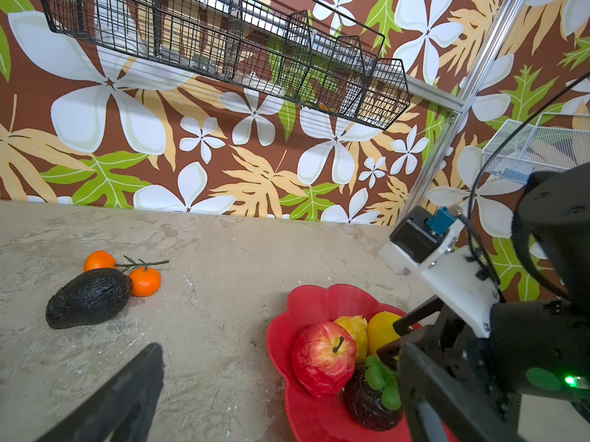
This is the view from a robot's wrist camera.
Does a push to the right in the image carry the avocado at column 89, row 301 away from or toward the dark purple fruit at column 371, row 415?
Toward.

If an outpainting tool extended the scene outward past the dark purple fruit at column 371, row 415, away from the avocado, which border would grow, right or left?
Right.

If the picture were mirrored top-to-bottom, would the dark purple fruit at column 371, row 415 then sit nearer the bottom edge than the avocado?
No.

